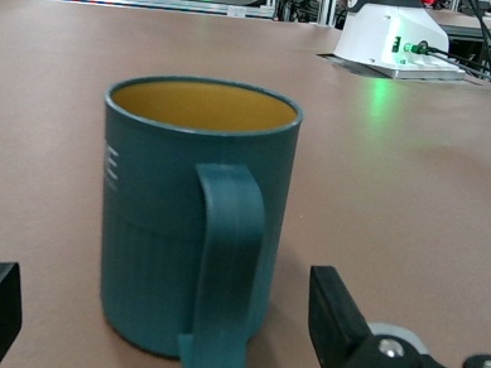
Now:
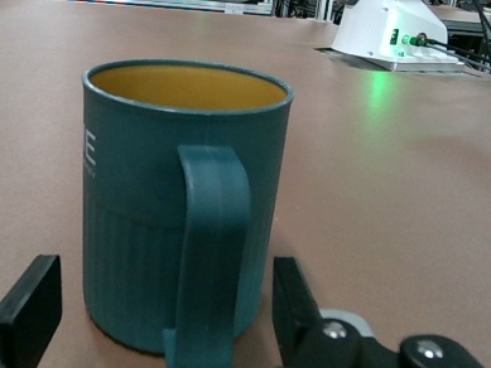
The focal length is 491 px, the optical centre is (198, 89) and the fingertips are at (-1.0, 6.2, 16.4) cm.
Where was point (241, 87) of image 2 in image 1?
[253, 106]
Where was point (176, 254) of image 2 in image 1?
[192, 264]
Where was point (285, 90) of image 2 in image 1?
[295, 109]
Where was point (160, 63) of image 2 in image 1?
[176, 80]
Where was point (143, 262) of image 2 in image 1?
[160, 271]
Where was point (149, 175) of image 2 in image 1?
[168, 191]
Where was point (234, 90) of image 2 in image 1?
[246, 108]
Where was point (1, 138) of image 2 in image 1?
[14, 143]
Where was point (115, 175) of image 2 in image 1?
[136, 190]
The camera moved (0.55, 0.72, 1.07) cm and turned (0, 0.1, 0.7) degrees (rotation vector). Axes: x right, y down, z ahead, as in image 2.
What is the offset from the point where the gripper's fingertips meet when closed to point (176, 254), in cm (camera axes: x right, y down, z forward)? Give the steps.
Match in image 1: (192, 264)
Lens distortion: small, but the shift is too small to rely on once the turn is undone
Estimated depth: about 15.8 cm
Right of the camera = (x - centre x) * depth / focal length = (176 - 198) * 15.8 / 491 = -0.7 cm
Down from the camera = (y - centre y) * depth / focal length = (254 - 89) * 15.8 / 491 = 5.3 cm
From the fingertips = (right, down, depth) - fingertips = (-0.7, 5.3, 15.8) - (-1.0, 6.2, 16.4) = (0.3, -0.9, -0.6) cm
Is that point where the fingertips would close? yes
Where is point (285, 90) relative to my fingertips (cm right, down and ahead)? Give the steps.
Match in image 1: (295, 109)
Lens distortion: small
Without the rotation = (295, 109) rotated by (0, -0.1, -0.7) degrees = (294, 108)
Parallax in y = 108 - 90 = 18 px
Pixels from centre = 108 - 89 = 19 px
Depth = (focal length * move down - pixels from centre * move ahead) / parallax = (491 * 0.72 - 19 * 1.07) / 18 = (353.52 - 20.33) / 18 = 333.19 / 18 = 18.5 cm
Right of the camera = (x - centre x) * depth / focal length = (285 - 198) * 18.5 / 491 = 3.3 cm
Down from the camera = (y - centre y) * depth / focal length = (90 - 89) * 18.5 / 491 = 0.0 cm
From the fingertips = (right, down, depth) - fingertips = (3.3, 0.0, 18.5) - (-1.0, 6.2, 16.4) = (4.3, -6.2, 2.1) cm
Is that point where the fingertips would close? no
